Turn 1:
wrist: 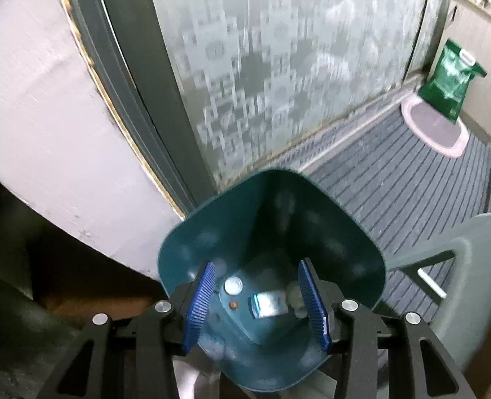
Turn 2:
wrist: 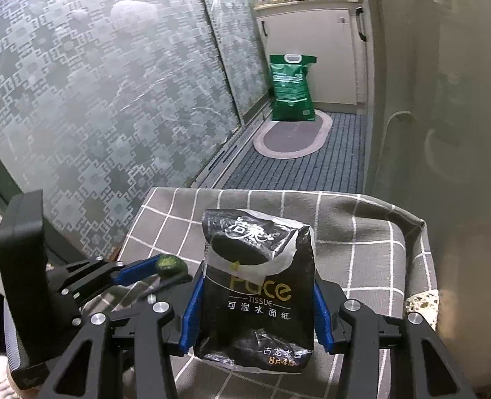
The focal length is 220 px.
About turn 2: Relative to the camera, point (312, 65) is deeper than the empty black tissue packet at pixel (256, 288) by ninety-nine centimetres.
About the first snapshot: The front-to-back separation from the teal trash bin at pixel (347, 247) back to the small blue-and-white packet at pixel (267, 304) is sixteen centimetres.
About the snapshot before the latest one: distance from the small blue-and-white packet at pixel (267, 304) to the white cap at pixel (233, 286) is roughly nine centimetres
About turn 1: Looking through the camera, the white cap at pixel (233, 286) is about forty-eight centimetres away.
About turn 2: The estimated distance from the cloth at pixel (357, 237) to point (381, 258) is three centimetres.
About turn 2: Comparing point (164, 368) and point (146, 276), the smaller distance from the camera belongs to point (164, 368).
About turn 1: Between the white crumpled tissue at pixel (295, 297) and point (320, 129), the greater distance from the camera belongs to point (320, 129).
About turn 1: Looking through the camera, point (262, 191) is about thirty-two centimetres away.
